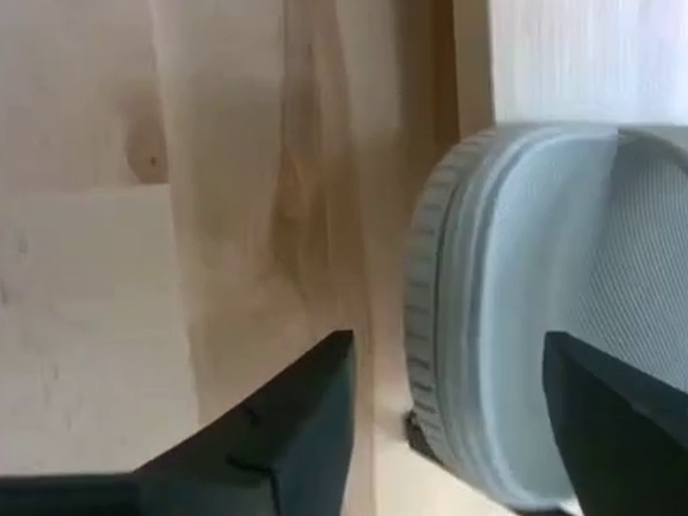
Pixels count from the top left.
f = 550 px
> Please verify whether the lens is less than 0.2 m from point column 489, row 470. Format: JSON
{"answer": true}
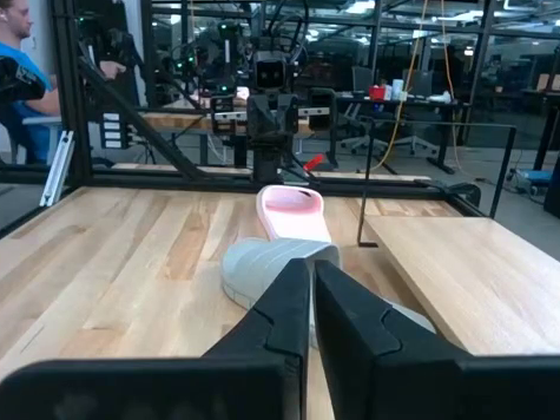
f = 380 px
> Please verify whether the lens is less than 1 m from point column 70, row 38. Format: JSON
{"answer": true}
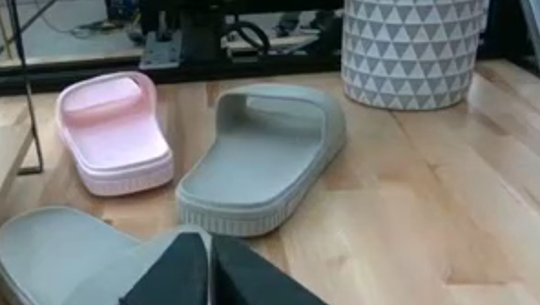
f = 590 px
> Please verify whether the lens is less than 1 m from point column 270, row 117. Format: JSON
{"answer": true}
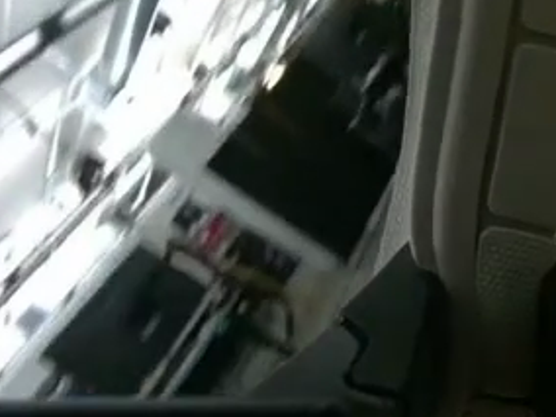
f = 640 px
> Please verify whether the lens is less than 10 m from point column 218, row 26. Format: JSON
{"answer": true}
